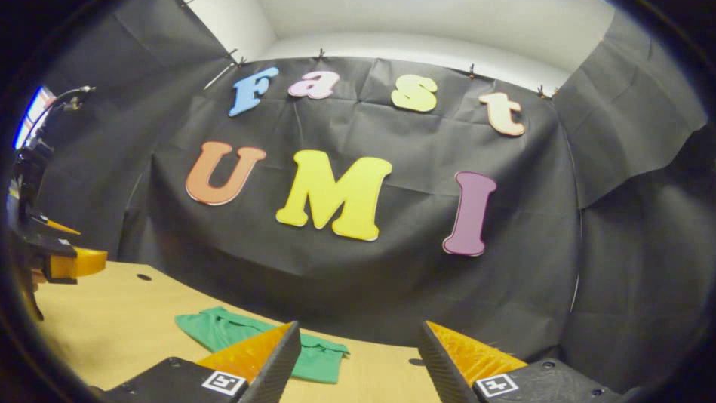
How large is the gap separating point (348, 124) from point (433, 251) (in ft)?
1.372

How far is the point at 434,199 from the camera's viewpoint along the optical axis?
0.537m

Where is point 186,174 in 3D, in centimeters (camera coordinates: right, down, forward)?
(-56.0, -11.2, 64.1)

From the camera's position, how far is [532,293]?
1.522 feet

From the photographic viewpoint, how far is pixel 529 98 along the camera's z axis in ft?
1.783

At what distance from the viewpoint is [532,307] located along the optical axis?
459mm

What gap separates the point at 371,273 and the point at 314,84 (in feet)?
2.070

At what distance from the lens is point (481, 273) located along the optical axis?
49.5 centimetres

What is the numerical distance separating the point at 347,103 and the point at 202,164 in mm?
489

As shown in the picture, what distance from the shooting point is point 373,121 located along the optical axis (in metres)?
0.601

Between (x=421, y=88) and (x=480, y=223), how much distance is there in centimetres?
44.7

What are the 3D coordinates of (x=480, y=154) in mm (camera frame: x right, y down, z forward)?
(309, -141, 544)

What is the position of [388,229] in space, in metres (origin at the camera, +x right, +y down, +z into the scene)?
(0.068, 0.072, 0.540)

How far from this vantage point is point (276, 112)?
64.5cm

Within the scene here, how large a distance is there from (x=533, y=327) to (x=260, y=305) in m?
0.790

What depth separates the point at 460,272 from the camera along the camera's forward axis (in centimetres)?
50.3

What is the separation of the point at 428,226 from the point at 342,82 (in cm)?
52.3

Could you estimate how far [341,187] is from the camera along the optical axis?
0.572m
